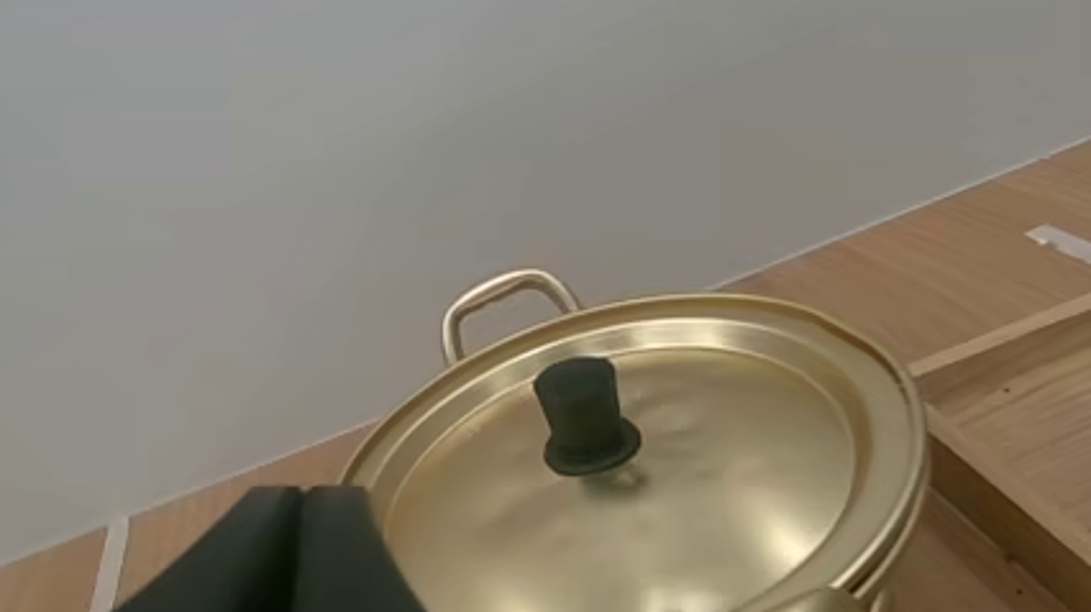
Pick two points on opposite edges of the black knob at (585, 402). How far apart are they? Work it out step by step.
True size ≈ 3.3 cm
Opposite edges: (578, 356), (596, 475)
Size in the image = √((596 − 578)² + (475 − 356)²) = 120 px
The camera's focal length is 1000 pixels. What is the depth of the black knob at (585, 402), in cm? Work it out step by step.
Distance = focal length × true size / size in the image = 1000 × 3.3 / 120 = 27.5 cm
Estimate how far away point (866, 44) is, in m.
0.46
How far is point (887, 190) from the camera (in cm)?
49.3
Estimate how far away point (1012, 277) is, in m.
0.42
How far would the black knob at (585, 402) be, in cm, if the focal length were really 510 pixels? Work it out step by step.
Distance = focal length × true size / size in the image = 510 × 3.3 / 120 = 14.0 cm
